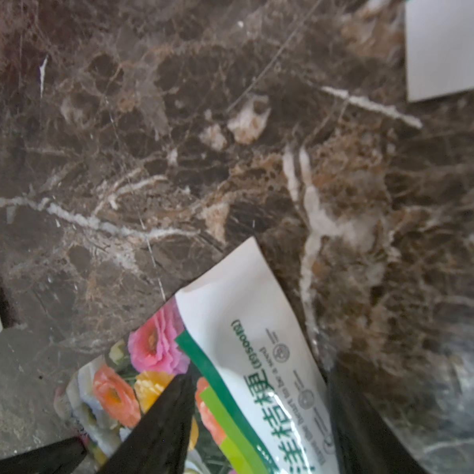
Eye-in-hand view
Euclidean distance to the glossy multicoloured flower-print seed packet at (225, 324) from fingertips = 2.4 cm
